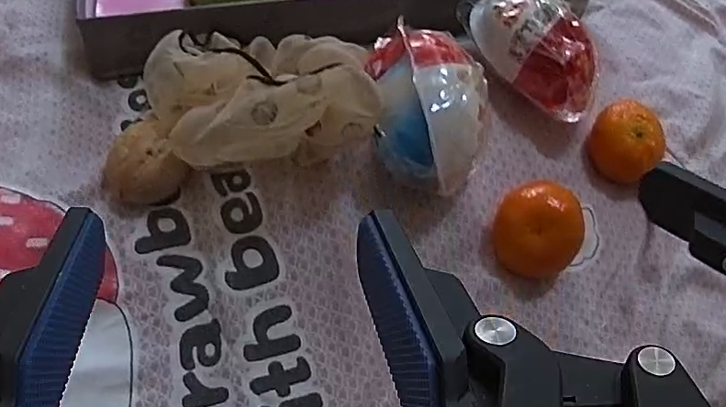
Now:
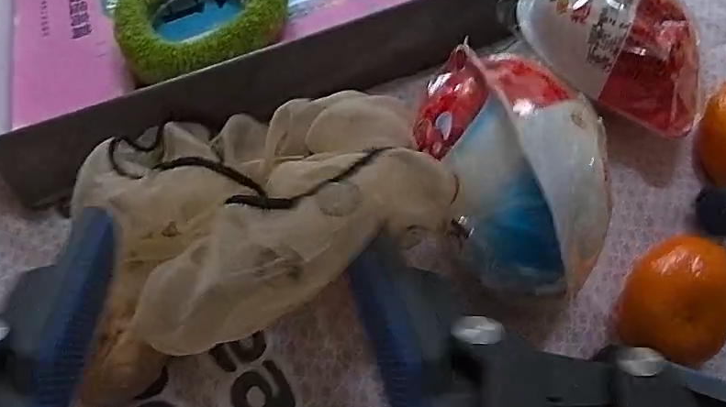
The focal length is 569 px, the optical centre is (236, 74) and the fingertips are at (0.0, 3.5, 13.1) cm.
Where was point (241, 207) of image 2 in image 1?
[254, 81]
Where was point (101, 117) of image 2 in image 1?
[164, 20]
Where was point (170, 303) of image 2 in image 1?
[194, 128]
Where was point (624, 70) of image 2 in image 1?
[531, 65]
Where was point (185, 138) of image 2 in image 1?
[226, 41]
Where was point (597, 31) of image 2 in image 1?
[518, 34]
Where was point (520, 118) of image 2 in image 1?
[420, 68]
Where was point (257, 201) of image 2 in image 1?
[264, 79]
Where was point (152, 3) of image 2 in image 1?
out of view
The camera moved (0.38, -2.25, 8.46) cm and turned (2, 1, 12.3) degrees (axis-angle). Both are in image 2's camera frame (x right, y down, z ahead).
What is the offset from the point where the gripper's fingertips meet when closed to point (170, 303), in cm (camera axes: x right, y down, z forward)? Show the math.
Match in image 1: (194, 128)
Lens distortion: too large to triangulate
Depth ≈ 11.5 cm
Right of the camera ≈ -1.4 cm
Down from the camera ≈ 5.0 cm
From the fingertips = (right, down, depth) - fingertips = (-1.4, 5.0, 11.5) - (0.0, 3.5, 13.1) = (-1.4, 1.5, -1.6) cm
Between the fingers? maybe
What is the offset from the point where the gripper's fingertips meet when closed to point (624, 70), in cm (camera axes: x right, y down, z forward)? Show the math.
Match in image 1: (531, 65)
Lens distortion: too large to triangulate
Depth ≈ 14.9 cm
Right of the camera ≈ 12.3 cm
Down from the camera ≈ -0.1 cm
From the fingertips = (right, down, depth) - fingertips = (12.3, -0.1, 14.9) - (0.0, 3.5, 13.1) = (12.3, -3.6, 1.8) cm
Between the fingers? no
